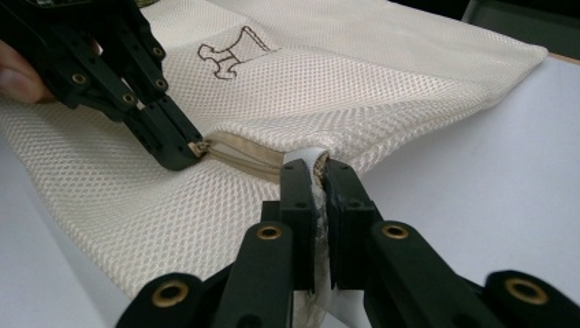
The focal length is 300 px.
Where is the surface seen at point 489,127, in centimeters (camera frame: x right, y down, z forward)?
(17.3, -3.1, 25.6)

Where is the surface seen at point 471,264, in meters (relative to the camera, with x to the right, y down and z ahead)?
(0.104, 0.058, 0.169)

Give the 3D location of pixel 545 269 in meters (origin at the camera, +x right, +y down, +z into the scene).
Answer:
(0.147, 0.061, 0.170)

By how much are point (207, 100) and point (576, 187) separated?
0.934 feet

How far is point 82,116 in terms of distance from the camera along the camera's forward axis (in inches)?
8.02

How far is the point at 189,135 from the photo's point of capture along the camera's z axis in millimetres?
179

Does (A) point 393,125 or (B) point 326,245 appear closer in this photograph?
(B) point 326,245

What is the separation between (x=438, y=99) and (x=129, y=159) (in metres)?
0.22

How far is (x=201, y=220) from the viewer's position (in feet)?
0.48

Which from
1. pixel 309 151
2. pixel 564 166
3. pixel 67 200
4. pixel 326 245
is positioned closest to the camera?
pixel 326 245

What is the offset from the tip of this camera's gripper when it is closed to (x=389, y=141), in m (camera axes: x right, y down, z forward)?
(0.048, -0.019, 0.056)

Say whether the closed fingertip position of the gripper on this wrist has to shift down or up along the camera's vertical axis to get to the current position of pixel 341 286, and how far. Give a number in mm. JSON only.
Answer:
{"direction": "down", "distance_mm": 27}

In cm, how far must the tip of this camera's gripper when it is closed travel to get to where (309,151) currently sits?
2.6

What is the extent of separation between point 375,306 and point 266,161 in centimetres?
10.4

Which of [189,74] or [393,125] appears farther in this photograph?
[189,74]

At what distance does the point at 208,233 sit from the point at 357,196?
0.277 ft

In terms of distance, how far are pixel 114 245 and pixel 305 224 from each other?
0.356 feet

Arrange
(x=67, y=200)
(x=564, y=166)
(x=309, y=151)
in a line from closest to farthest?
(x=309, y=151), (x=67, y=200), (x=564, y=166)

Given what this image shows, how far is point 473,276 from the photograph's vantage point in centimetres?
16.4

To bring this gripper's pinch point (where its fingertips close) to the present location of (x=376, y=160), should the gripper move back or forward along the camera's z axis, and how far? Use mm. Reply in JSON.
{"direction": "forward", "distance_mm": 49}

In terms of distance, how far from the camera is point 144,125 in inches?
6.70

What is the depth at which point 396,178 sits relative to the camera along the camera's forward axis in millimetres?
210

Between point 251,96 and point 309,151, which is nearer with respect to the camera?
point 309,151

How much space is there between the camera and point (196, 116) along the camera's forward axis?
0.23 m

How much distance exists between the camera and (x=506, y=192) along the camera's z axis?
208 millimetres

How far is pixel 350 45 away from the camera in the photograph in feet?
1.08

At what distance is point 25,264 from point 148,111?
102 mm
